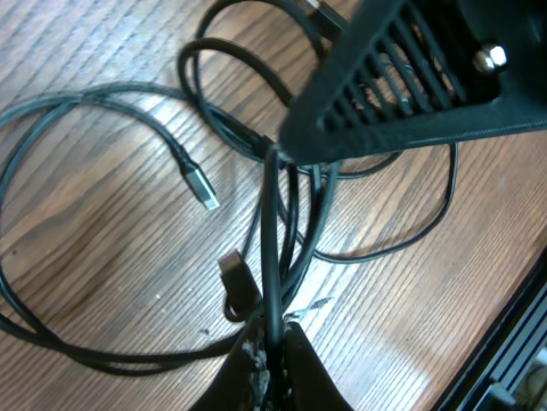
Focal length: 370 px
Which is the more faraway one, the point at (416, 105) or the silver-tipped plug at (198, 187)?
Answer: the silver-tipped plug at (198, 187)
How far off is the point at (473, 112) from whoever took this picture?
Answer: 99 millimetres
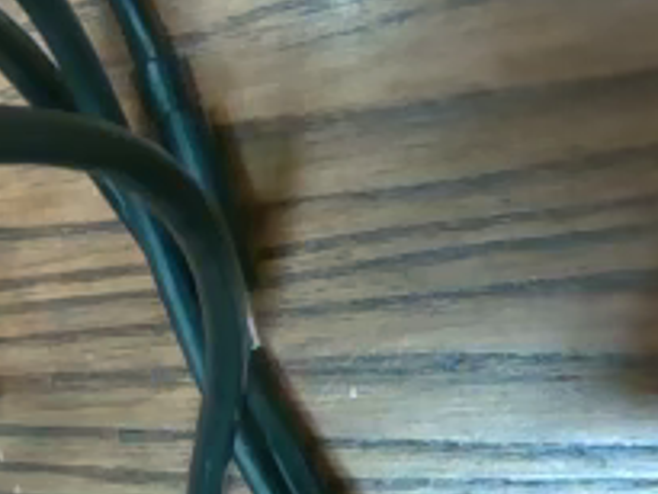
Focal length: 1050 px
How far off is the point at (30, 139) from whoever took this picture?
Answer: 84 millimetres
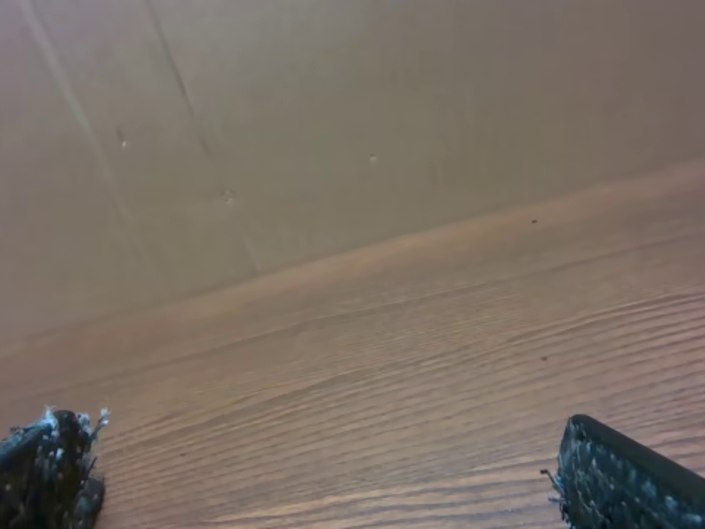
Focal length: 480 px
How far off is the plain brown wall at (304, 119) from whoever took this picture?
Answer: 565 millimetres
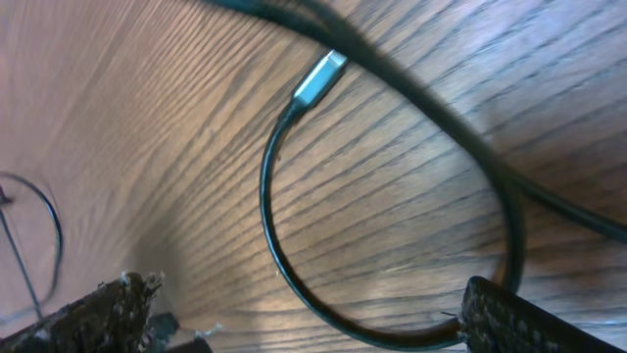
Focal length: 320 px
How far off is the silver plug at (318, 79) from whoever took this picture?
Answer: 135 millimetres
